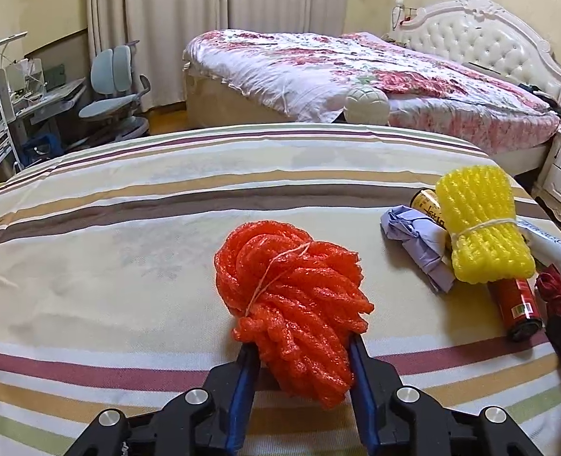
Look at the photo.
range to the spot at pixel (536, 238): 6.7in
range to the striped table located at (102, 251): 7.5in
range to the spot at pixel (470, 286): 6.3in
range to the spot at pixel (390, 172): 10.6in
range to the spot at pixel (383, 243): 7.5in
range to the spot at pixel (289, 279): 4.1in
